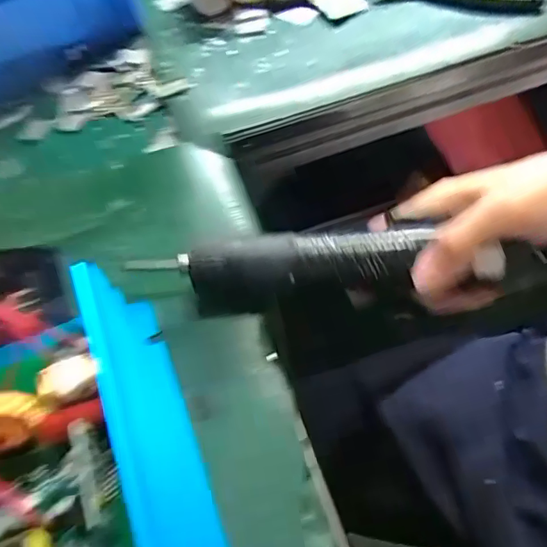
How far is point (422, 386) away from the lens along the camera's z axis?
40.3cm

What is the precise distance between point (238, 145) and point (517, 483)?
1.094ft

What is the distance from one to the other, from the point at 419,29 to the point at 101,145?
28.4 cm

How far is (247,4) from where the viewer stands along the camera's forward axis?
0.444m

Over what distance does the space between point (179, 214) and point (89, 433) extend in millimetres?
172

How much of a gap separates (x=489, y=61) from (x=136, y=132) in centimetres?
29.5

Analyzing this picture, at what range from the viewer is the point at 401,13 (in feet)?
1.406

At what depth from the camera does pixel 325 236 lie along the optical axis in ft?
0.926

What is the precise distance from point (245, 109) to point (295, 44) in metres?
0.081

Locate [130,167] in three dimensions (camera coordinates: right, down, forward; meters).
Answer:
(-0.107, -0.079, 0.358)

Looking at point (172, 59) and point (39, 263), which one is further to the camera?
point (172, 59)

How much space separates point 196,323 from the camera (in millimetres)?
289

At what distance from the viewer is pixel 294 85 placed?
410 mm

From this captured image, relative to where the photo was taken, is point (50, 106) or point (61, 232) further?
point (50, 106)

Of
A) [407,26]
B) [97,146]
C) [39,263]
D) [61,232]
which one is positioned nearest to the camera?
[39,263]

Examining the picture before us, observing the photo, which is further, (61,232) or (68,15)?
(68,15)

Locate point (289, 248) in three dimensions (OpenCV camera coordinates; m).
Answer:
(0.009, -0.014, 0.277)

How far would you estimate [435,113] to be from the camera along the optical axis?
1.412 feet

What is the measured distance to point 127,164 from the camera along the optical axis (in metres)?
0.359

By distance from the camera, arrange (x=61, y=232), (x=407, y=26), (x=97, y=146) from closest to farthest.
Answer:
(x=61, y=232), (x=97, y=146), (x=407, y=26)

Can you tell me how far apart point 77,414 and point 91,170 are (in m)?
0.204

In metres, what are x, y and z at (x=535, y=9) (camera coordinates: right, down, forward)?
(0.225, -0.226, 0.410)

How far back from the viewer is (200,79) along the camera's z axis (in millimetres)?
400
